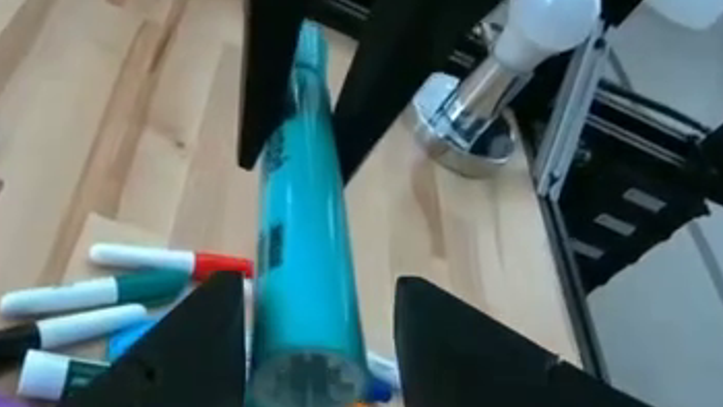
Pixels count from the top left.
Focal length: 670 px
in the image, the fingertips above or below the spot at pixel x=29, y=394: above
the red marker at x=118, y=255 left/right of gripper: left
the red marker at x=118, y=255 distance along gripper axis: 7.7 inches
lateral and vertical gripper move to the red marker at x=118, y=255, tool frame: 3.3 inches left, 3.4 inches down
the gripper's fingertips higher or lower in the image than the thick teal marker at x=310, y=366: higher
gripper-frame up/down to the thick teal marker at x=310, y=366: 0.1 inches down
